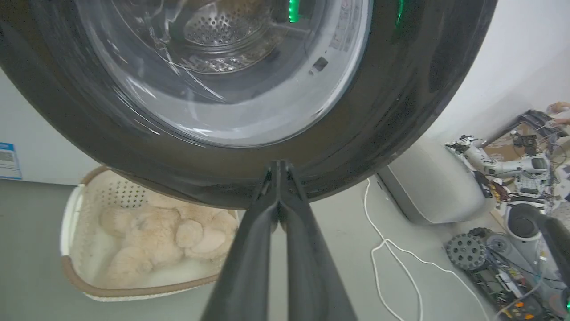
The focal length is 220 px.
depth at pixel <43, 142>: 356mm
Euclidean pixel <162, 207>–pixel <182, 250>: 94mm
pixel <153, 278> camera distance: 399mm
measured depth of pixel <153, 222>: 432mm
